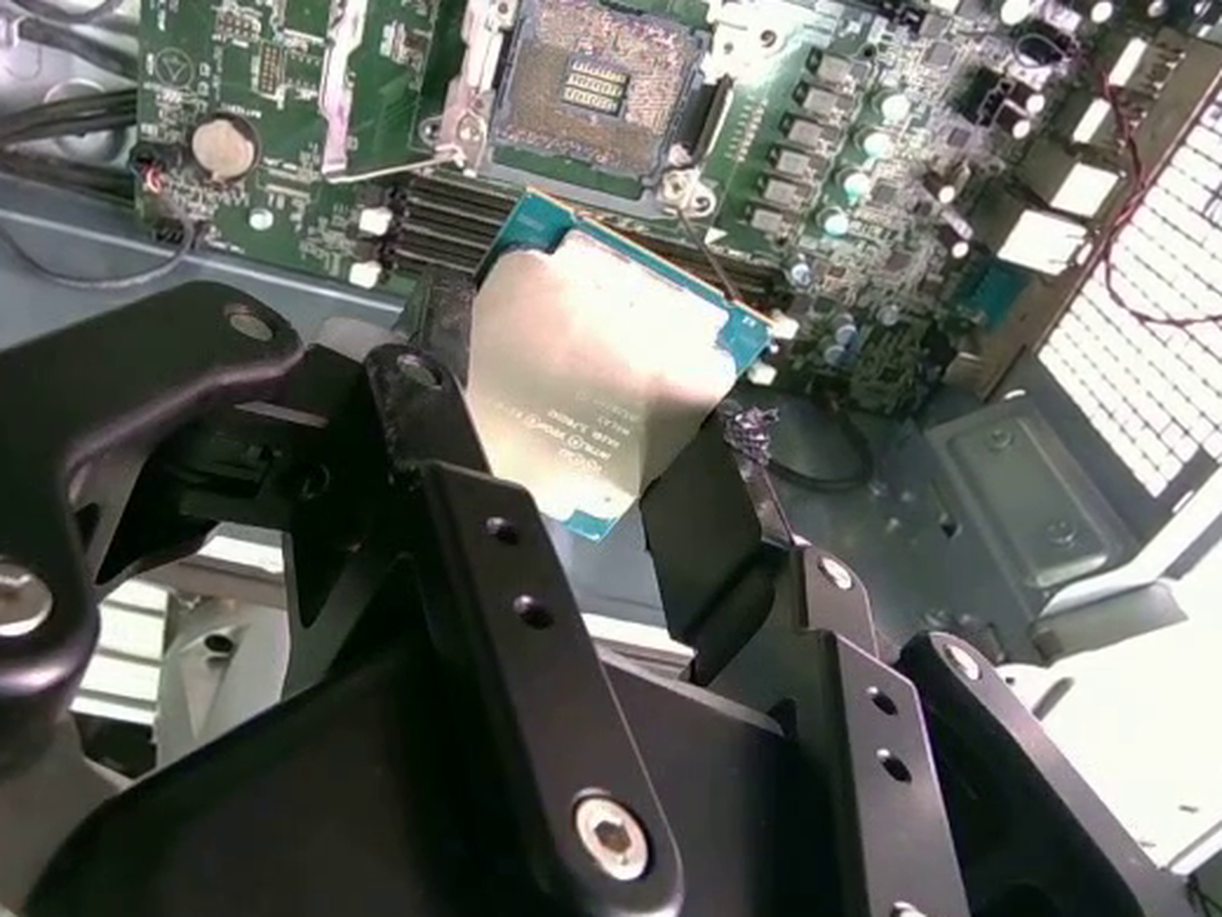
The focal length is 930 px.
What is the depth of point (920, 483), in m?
0.308
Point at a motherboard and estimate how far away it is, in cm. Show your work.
Pixel: (816, 88)
Edge pixels: (139, 146), (1115, 146)
Apparent size = 1115 − 139 = 976 px
Physical size ≈ 31.1 cm
Depth = focal length × physical size ÷ apparent size = 930 × 31.1 ÷ 976 = 29.6 cm
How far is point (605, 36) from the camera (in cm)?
28.5
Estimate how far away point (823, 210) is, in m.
0.316
